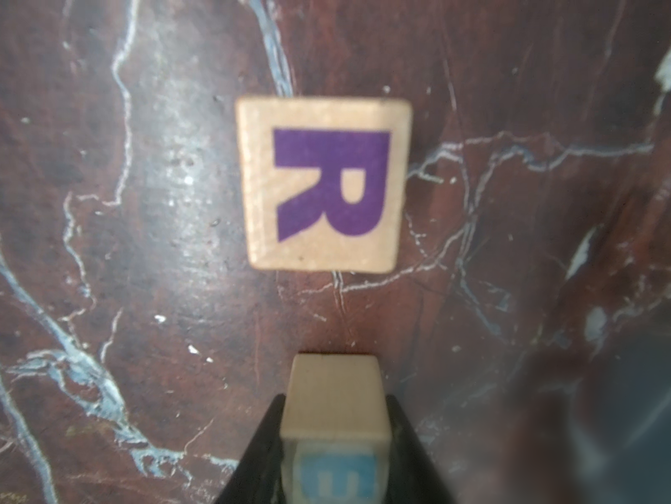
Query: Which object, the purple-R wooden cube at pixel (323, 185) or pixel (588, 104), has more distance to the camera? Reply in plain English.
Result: Pixel (588, 104), by depth.
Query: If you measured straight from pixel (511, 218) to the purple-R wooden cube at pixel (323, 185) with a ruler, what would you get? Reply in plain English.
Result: About 6.5 cm.
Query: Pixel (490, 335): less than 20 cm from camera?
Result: yes
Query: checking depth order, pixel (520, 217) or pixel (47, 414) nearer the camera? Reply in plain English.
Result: Pixel (520, 217) is in front.
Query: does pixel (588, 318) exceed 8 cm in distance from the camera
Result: yes
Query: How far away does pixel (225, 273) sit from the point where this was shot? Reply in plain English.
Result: About 9.0 cm from the camera.
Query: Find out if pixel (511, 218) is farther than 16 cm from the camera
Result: no
